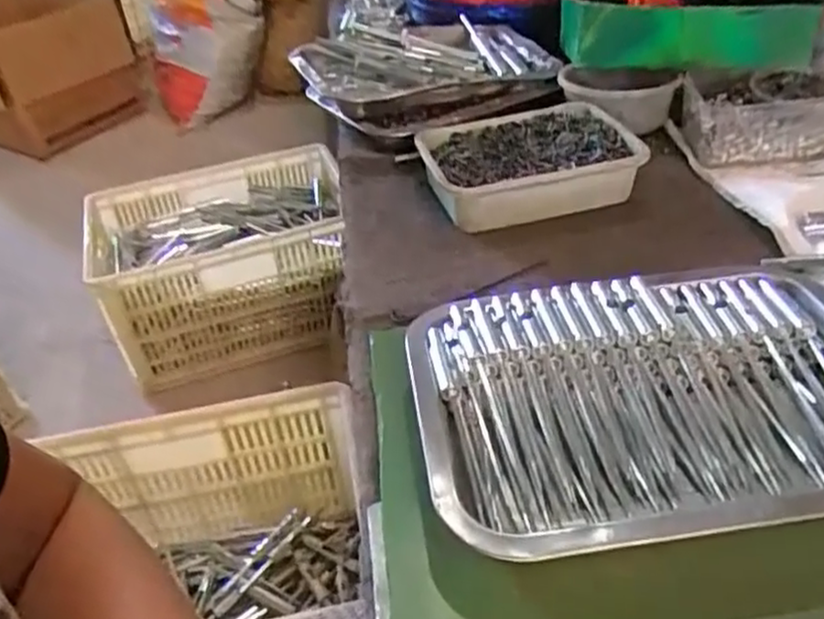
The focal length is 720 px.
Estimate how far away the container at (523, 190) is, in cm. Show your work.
Endpoints: (429, 185), (645, 145)
True size ≈ 19.3 cm
Size in pixels = sqrt((645 - 429)^2 + (185 - 145)^2) = 220 px
Distance from the camera = focal length * true size / size in pixels = 720 * 19.3 / 220 = 63.2 cm
